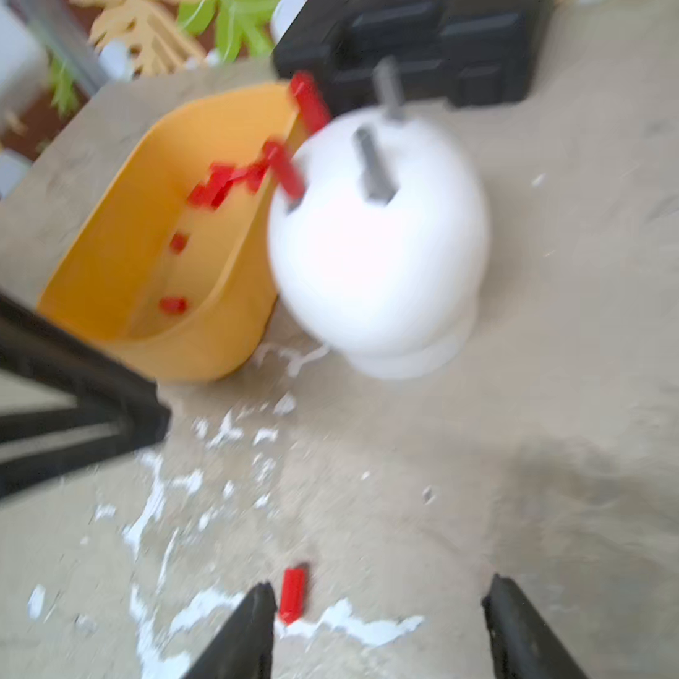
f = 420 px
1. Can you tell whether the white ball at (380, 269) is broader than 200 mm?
nope
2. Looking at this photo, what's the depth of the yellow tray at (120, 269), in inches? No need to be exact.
approx. 14 in
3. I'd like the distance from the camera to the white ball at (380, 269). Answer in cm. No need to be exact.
approx. 18 cm
